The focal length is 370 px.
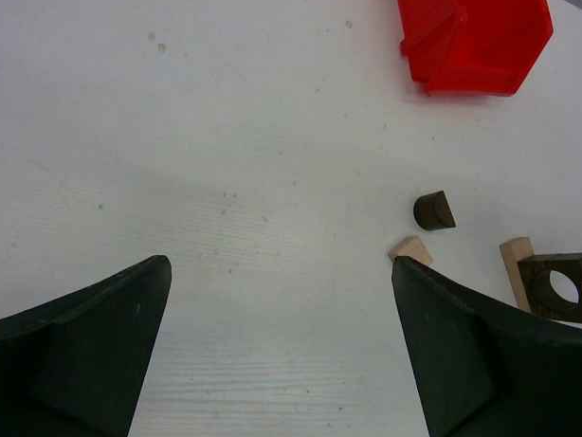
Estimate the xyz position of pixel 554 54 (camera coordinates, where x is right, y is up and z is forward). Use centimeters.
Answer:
(34.7, 21.6, 47.7)

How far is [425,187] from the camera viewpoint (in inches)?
14.38

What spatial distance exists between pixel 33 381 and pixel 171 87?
0.836 feet

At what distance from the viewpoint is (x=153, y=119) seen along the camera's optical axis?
0.278 m

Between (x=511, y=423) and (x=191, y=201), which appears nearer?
(x=511, y=423)

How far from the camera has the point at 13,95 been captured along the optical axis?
0.248m

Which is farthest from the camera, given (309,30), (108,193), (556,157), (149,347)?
(556,157)

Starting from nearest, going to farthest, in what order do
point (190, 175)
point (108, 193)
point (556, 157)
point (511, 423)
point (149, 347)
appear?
point (511, 423) → point (149, 347) → point (108, 193) → point (190, 175) → point (556, 157)

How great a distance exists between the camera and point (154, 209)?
0.270 meters

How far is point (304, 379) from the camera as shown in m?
0.292

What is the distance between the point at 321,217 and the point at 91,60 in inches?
8.33

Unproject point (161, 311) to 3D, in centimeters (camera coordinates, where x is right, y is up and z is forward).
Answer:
(-5.0, -3.6, 14.2)

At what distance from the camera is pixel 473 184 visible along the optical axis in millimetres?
390

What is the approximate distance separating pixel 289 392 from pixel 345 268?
0.110m

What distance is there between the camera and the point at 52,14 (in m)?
0.263

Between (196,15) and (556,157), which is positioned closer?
(196,15)

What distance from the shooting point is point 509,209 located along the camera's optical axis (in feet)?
1.331

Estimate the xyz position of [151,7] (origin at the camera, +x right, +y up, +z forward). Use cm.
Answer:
(-11.0, 16.6, 29.0)

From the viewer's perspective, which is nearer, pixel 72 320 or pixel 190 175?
pixel 72 320

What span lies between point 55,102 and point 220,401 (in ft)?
0.790

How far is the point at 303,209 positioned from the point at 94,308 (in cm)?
22.9

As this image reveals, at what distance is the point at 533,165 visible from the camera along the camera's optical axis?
0.431 m

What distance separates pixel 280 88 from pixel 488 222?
0.854 ft
